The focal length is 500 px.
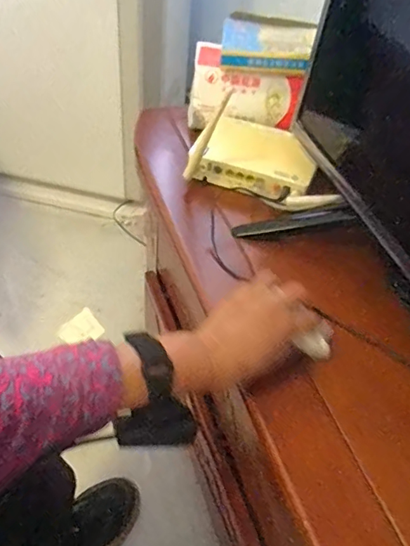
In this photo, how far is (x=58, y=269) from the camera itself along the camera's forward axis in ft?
3.940

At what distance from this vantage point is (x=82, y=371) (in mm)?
358

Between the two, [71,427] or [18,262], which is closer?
[71,427]

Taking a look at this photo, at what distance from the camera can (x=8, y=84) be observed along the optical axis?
1.419 metres

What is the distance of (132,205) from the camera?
1.332m

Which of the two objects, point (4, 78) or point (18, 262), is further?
point (4, 78)

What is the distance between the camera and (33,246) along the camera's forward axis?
1276 mm

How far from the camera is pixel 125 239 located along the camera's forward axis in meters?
1.284

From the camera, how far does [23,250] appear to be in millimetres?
1267

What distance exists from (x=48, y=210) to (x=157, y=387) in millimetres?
1074

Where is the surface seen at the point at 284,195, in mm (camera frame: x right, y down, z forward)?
(101, -96, 683)

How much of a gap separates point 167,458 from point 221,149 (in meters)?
0.540

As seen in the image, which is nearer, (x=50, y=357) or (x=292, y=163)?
(x=50, y=357)

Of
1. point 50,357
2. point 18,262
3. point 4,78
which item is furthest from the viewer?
point 4,78

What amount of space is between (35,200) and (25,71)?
354 mm

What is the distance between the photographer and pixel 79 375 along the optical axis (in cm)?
35.3

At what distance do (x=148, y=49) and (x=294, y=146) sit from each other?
0.585m

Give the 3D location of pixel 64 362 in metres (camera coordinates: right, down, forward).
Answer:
(-0.105, 0.067, 0.357)

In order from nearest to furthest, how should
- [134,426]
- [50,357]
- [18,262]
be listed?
[50,357] < [134,426] < [18,262]

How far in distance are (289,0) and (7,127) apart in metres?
0.769

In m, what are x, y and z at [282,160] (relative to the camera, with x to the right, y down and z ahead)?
(0.100, -0.144, 0.706)

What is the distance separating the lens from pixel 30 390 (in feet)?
1.089

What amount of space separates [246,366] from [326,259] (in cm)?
26.7
